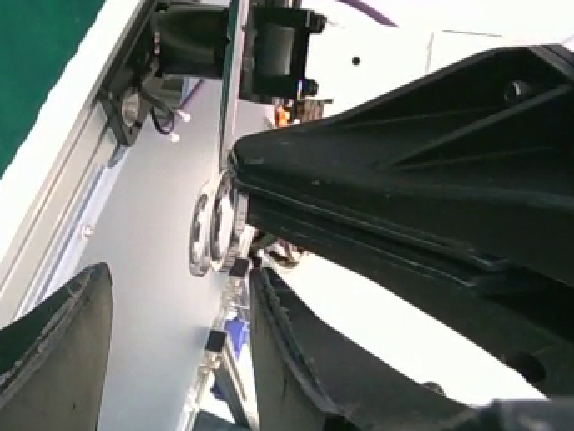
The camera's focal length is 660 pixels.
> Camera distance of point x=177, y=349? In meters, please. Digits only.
0.773
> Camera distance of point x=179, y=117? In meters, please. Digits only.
0.637
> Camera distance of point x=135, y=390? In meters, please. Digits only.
0.659
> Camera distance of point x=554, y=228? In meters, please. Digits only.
0.130
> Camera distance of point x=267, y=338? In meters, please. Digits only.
0.108
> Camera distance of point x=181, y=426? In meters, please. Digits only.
0.819
